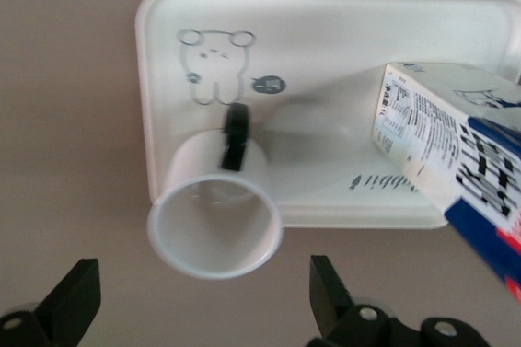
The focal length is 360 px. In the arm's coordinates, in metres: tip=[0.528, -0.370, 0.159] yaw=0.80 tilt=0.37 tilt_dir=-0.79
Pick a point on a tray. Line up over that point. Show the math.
Tray: pixel (301, 54)
Where the gripper would land: (218, 117)
Offset right in the picture ≈ 0.069 m
Offset up in the picture ≈ 0.055 m
Picture right, in the arm's axes = (cos(yaw), sin(yaw)) = (cos(0.80), sin(0.80)) = (0.697, 0.717)
Picture up, in the arm's axes = (-sin(yaw), cos(yaw)) = (-0.717, 0.697)
Move = offset right × picture right + offset up × picture up = 0.069 × (0.697, 0.717) + 0.055 × (-0.717, 0.697) = (0.009, 0.088) m
Goal = tip + move = (0.528, -0.370) + (0.009, 0.088) = (0.537, -0.282) m
Length of the move = √(0.009² + 0.088²) = 0.088 m
Lined up to begin with (within 0.02 m)? 0.088 ≥ 0.02, so no
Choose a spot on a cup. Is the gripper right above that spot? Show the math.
Cup: pixel (214, 218)
Where the gripper would land: (218, 117)
Offset right in the picture ≈ -0.005 m
Offset up in the picture ≈ -0.095 m
Picture right, in the arm's axes = (cos(yaw), sin(yaw)) = (cos(0.80), sin(0.80)) = (0.697, 0.717)
Picture up, in the arm's axes = (-sin(yaw), cos(yaw)) = (-0.717, 0.697)
Move = offset right × picture right + offset up × picture up = -0.005 × (0.697, 0.717) + (-0.095) × (-0.717, 0.697) = (0.065, -0.070) m
Goal = tip + move = (0.528, -0.370) + (0.065, -0.070) = (0.593, -0.440) m
Length of the move = √(0.065² + (-0.070)²) = 0.096 m
Lined up (within 0.02 m)? 0.096 ≥ 0.02, so no
